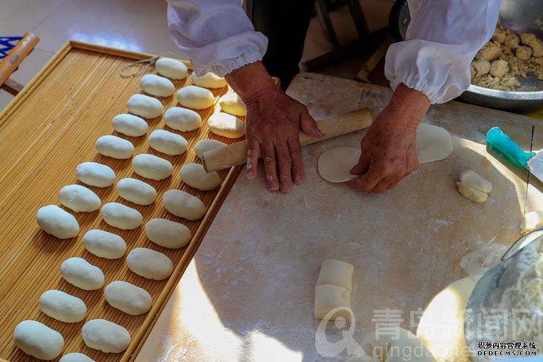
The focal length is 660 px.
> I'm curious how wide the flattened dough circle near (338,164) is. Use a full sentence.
To fit around the flattened dough circle near (338,164), the fingers should spread 3.1 inches.
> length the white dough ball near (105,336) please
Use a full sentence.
The longest visible dimension of the white dough ball near (105,336) is 3.0 inches.
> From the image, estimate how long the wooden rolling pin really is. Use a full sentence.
Measured along its longest side, the wooden rolling pin is about 11.6 inches.
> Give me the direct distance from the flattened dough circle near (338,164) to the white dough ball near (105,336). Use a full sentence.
The vector from the flattened dough circle near (338,164) to the white dough ball near (105,336) has a length of 18.0 inches.
